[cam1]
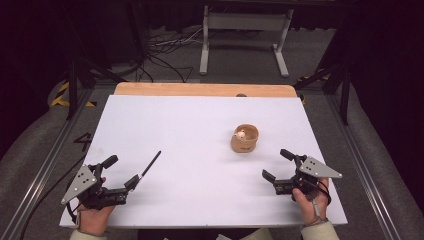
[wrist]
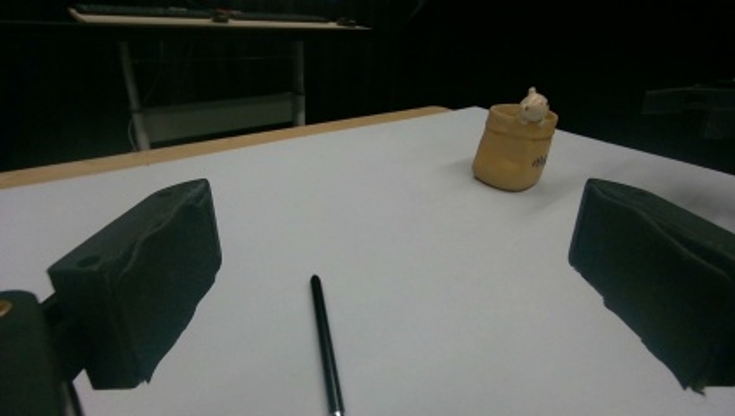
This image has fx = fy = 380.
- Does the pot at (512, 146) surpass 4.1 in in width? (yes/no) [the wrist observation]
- No
